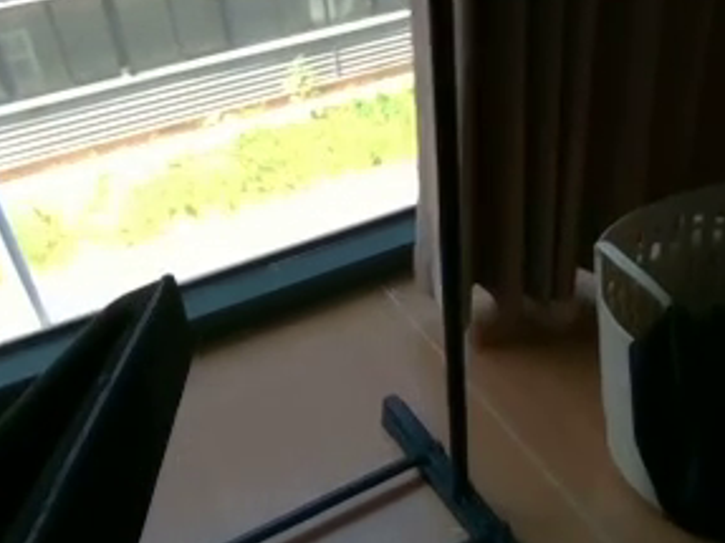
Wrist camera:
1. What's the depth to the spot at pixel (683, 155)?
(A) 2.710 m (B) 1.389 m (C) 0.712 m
(B) 1.389 m
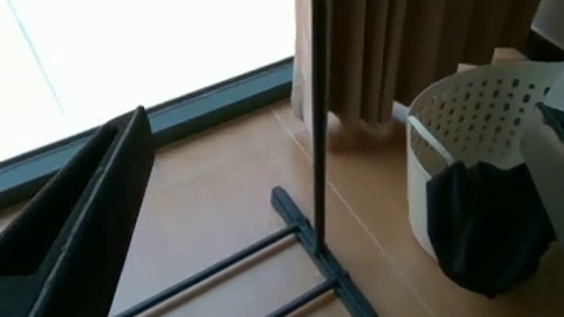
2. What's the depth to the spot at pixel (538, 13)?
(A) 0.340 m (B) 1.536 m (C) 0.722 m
(B) 1.536 m
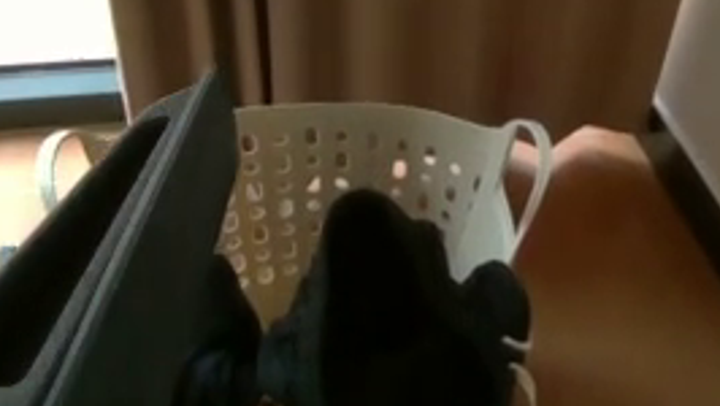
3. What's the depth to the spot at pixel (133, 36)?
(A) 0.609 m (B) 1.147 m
(B) 1.147 m
